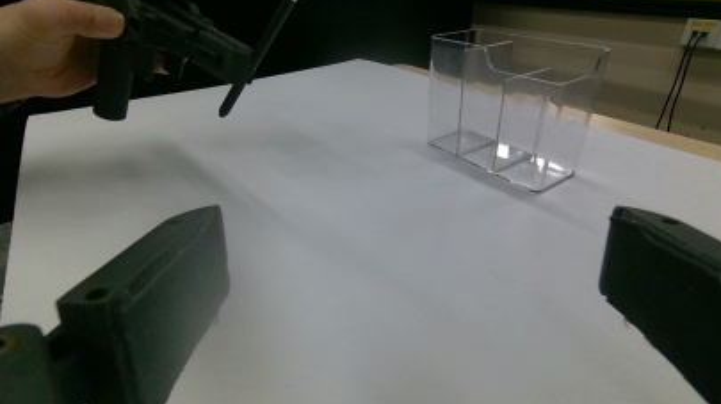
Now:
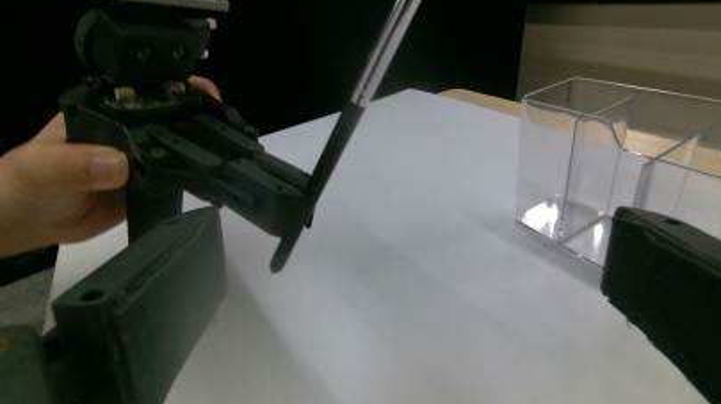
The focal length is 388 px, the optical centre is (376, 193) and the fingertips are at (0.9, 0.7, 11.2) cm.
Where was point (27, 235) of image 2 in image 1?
[11, 79]
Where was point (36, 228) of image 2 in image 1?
[21, 73]
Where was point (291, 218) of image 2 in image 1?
[241, 70]
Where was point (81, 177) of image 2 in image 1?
[88, 23]
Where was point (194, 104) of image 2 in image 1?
out of view
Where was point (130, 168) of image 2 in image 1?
[126, 24]
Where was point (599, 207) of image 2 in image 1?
[490, 136]
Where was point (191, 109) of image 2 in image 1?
out of view
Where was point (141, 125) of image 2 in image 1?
out of view
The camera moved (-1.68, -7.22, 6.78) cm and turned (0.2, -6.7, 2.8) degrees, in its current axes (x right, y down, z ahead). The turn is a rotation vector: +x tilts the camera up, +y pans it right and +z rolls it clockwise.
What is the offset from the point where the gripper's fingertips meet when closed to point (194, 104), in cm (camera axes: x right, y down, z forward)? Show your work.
In image 1: out of view, so can't triangulate
Estimated depth ≈ 20.6 cm
Right of the camera = (x - centre x) * depth / focal length = (194 - 376) * 20.6 / 388 = -9.7 cm
Down from the camera = (y - centre y) * depth / focal length = (104 - 193) * 20.6 / 388 = -4.7 cm
From the fingertips = (right, down, depth) - fingertips = (-9.7, -4.7, 20.6) - (0.9, 0.7, 11.2) = (-10.6, -5.4, 9.4) cm
Between the fingers? no
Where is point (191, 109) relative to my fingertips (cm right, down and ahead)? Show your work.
In image 1: out of view, so can't triangulate
Estimated depth ≈ 20.4 cm
Right of the camera = (x - centre x) * depth / focal length = (191 - 376) * 20.4 / 388 = -9.7 cm
Down from the camera = (y - centre y) * depth / focal length = (109 - 193) * 20.4 / 388 = -4.4 cm
From the fingertips = (right, down, depth) - fingertips = (-9.7, -4.4, 20.4) - (0.9, 0.7, 11.2) = (-10.6, -5.1, 9.2) cm
Between the fingers? no
